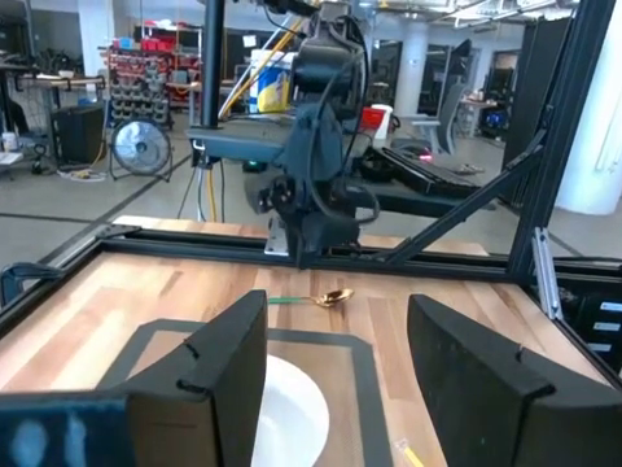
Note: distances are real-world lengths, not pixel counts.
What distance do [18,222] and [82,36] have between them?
103.22 inches

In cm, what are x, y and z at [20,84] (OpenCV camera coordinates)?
(-270.5, -137.8, 382.2)

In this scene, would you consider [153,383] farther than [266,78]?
No

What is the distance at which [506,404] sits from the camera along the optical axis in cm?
6.4

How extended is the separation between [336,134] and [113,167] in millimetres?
4204

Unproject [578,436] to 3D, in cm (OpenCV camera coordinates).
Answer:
(3.2, 2.5, 5.0)

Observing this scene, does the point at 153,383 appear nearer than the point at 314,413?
Yes

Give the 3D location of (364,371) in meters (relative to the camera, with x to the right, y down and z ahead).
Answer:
(0.062, 0.160, 0.484)

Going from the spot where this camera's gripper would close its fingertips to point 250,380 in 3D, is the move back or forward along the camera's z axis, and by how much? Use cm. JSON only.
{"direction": "back", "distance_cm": 2.6}

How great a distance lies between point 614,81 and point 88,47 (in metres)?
5.039

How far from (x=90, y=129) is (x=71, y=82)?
1.516 feet

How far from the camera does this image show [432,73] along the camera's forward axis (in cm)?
394.6

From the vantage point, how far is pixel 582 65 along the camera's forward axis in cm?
58.5

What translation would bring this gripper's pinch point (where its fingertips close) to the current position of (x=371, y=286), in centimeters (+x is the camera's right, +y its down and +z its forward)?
(8.8, 6.5, 57.0)

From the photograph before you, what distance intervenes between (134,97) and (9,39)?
111.3 centimetres

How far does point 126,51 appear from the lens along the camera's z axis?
13.543 feet

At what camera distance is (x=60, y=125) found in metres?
3.781

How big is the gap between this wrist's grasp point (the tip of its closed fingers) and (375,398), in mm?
374

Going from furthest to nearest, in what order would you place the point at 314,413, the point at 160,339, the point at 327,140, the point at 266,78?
the point at 266,78 > the point at 160,339 > the point at 327,140 > the point at 314,413

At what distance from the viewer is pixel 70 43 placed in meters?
4.403

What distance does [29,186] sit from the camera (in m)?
3.532

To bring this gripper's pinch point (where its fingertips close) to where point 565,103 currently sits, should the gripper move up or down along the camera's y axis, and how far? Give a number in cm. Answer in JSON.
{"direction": "up", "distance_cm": 20.8}

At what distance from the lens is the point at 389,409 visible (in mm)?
432

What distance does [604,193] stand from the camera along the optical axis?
12.261 ft

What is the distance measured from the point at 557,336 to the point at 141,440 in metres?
0.670

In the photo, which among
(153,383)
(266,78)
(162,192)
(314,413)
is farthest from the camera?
(162,192)

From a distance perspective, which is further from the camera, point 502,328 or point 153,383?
point 502,328
